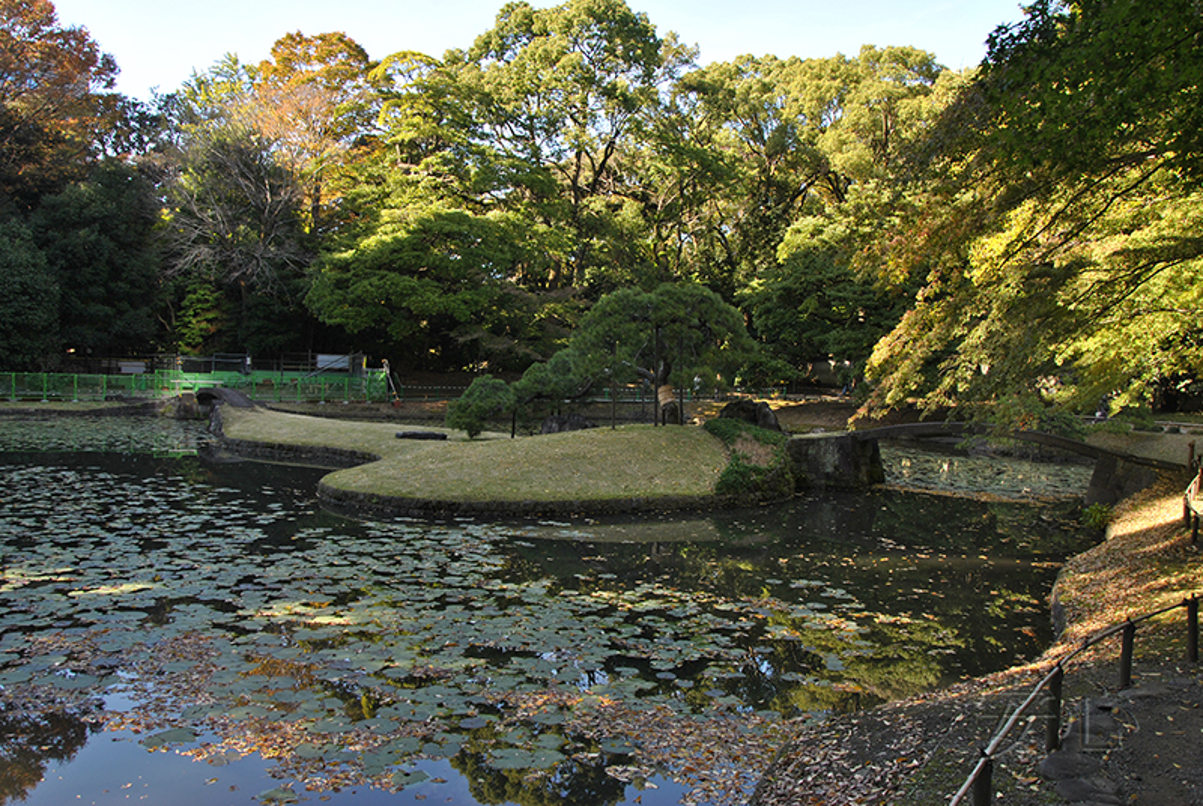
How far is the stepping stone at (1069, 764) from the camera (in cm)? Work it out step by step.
Opposite edges: (1038, 766), (1100, 766)
Physical size ≈ 31.6 cm
Size in pixels = 1100 − 1038 = 62 px
Focal length ≈ 760 px
Distance from the camera = focal length × physical size / size in pixels = 760 × 31.6 / 62 = 387.4 cm
